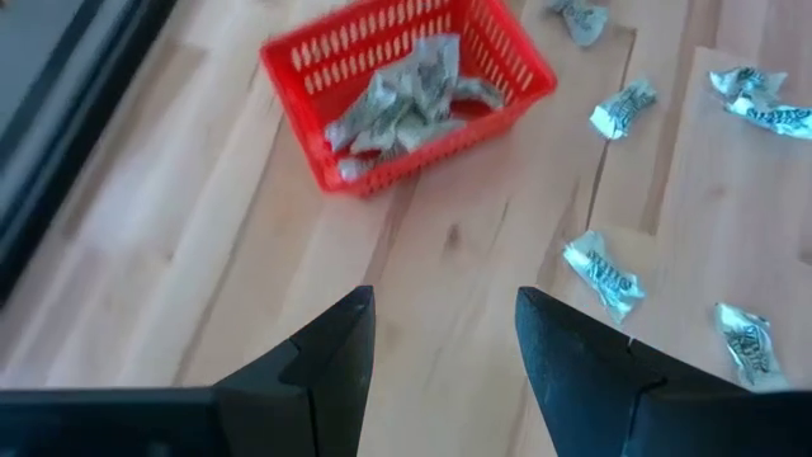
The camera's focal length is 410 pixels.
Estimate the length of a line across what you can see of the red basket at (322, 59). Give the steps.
True span ≈ 15.1 cm
Edges: (293, 129), (519, 25)
Span in pixels = √((519 − 293)² + (129 − 25)²) = 249 px
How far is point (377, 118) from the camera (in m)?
0.280
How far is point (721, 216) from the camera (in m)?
0.271
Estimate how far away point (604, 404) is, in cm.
6.6
